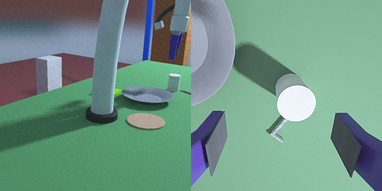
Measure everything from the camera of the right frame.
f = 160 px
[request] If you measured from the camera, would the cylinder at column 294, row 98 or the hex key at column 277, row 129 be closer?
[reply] Checking the cylinder at column 294, row 98 against the hex key at column 277, row 129, the one with less depth is the cylinder.
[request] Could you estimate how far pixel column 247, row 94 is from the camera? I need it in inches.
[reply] Pixel column 247, row 94 appears at a camera distance of 9.1 in.
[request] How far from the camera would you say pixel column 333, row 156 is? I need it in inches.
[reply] Seen from the camera, pixel column 333, row 156 lies at a depth of 11.0 in.
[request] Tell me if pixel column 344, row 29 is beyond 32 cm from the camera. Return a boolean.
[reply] False
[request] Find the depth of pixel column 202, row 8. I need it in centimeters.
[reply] In this image, the depth of pixel column 202, row 8 is roughly 18.2 cm.
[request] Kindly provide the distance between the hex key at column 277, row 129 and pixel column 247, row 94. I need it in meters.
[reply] Between the hex key at column 277, row 129 and pixel column 247, row 94, the distance is 0.069 m.
